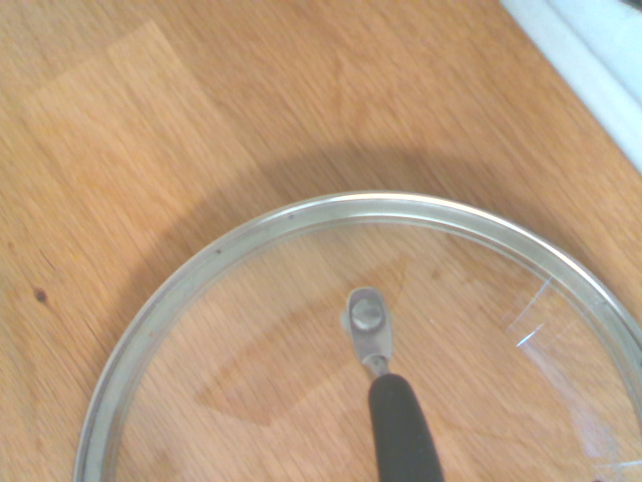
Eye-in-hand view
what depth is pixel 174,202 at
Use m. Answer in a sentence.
The depth of pixel 174,202 is 0.201 meters.
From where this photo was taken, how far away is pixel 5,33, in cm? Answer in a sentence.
In camera coordinates, pixel 5,33 has a depth of 21.1 centimeters.
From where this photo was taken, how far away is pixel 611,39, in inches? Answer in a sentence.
The distance from the camera to pixel 611,39 is 8.6 inches.
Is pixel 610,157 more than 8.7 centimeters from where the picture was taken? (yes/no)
yes
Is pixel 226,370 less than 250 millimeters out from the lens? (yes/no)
yes
